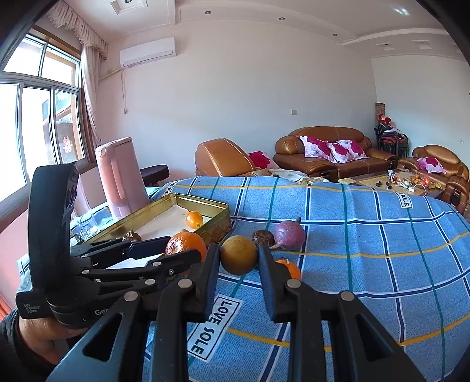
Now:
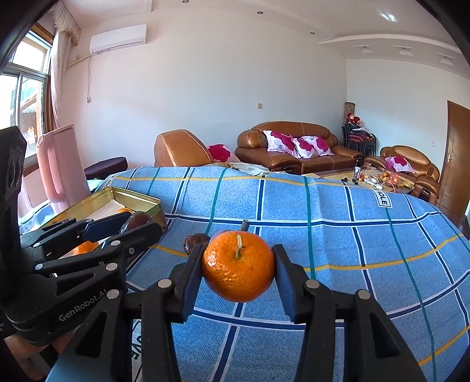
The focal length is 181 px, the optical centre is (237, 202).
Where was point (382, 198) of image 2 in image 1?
[404, 200]
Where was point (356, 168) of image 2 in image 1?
[389, 171]
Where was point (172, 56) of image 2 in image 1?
[204, 67]
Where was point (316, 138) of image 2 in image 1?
[350, 142]
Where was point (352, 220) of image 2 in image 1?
[379, 219]
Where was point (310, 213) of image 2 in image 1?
[346, 214]
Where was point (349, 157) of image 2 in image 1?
[383, 159]
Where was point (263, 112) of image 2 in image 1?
[297, 118]
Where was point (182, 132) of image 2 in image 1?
[223, 141]
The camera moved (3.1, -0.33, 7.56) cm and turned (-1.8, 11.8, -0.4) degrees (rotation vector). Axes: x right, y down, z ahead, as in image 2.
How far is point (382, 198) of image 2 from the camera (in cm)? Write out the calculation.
Match in image 1: (404, 200)
Lens distortion: too large to triangulate
Estimated depth ≈ 25.1 cm
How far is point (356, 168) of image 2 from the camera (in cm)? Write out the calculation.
Match in image 1: (389, 171)
Lens distortion: too large to triangulate
Estimated depth ≈ 140.3 cm
